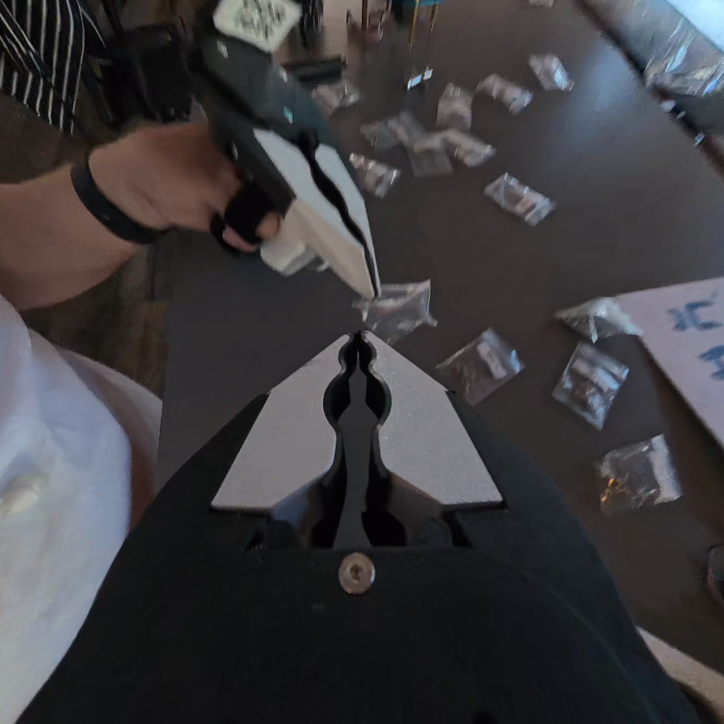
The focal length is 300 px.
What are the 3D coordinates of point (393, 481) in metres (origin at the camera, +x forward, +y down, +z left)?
(0.069, 0.027, -0.007)

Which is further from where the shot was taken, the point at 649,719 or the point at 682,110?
the point at 682,110

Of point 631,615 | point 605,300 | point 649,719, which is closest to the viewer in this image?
point 649,719

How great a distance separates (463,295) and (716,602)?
0.251m

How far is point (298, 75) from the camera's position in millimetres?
359

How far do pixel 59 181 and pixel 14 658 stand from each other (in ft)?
0.928

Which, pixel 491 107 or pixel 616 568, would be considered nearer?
pixel 616 568

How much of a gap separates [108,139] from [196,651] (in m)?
2.641

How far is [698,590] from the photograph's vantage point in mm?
186

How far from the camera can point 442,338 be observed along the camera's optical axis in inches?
9.60

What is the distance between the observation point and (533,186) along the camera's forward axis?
31.7 centimetres

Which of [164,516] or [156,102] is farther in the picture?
[156,102]

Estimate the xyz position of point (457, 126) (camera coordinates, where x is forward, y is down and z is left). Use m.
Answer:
(0.349, -0.271, -0.110)

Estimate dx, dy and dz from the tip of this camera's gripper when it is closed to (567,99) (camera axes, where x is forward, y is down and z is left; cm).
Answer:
(22.8, -31.6, -26.0)

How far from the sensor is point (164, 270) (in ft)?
4.884

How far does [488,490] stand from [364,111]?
0.425 m

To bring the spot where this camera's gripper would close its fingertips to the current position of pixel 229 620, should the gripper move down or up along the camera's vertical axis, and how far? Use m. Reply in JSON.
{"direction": "down", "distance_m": 0.052}

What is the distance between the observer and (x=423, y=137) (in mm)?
336

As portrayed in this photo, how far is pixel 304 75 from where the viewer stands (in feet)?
1.186

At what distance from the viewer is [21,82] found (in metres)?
1.122

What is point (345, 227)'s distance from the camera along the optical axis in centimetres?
18.1

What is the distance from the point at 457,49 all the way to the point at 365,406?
20.16 inches

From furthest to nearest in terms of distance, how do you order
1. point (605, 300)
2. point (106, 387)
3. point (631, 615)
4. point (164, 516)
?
point (605, 300), point (106, 387), point (631, 615), point (164, 516)

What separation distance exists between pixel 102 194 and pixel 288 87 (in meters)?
0.148

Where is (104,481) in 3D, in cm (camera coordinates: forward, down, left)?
(18.5, 7.3, 15.7)

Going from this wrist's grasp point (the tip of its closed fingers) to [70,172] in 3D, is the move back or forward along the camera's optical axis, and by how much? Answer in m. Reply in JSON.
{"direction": "forward", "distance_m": 0.063}

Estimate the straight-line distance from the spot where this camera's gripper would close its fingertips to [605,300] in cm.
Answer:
24.1
